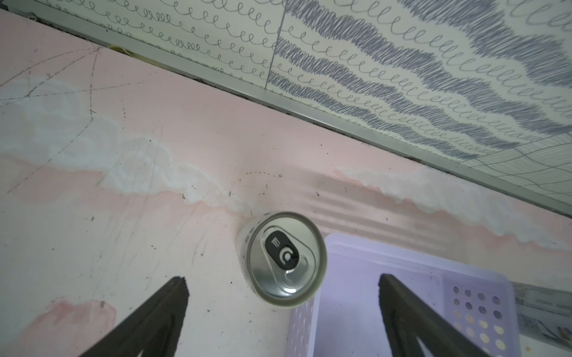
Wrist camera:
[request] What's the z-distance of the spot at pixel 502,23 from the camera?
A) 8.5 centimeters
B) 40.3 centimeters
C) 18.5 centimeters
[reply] C)
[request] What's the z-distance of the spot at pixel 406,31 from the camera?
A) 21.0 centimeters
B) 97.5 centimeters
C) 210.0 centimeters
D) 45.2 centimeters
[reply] A)
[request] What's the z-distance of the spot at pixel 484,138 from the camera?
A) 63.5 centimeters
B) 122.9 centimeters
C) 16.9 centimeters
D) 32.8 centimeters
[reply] D)
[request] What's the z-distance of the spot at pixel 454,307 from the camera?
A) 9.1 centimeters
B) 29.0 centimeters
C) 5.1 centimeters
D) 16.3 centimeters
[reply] B)
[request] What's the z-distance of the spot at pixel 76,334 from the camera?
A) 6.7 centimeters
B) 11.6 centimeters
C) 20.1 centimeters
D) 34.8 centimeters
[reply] C)
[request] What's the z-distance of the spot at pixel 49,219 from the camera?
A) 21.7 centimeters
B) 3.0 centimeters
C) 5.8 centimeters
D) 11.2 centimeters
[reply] A)
